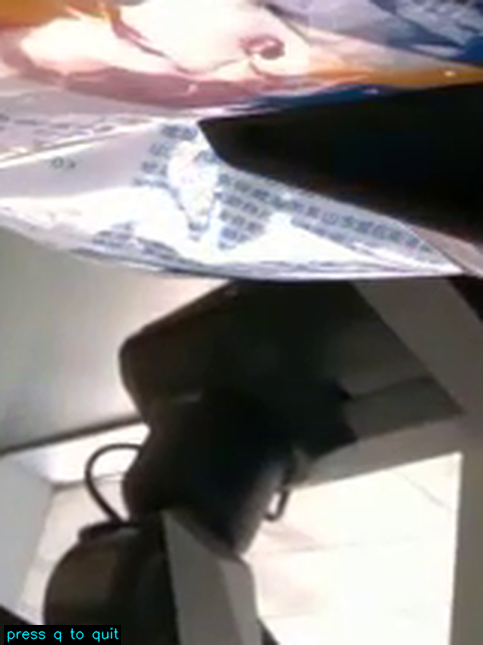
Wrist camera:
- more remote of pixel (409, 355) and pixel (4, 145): pixel (409, 355)
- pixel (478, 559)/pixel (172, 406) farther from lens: pixel (478, 559)
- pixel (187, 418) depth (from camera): 597 millimeters
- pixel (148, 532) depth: 560 millimeters
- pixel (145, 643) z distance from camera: 533 millimeters
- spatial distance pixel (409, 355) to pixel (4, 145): 444 millimeters
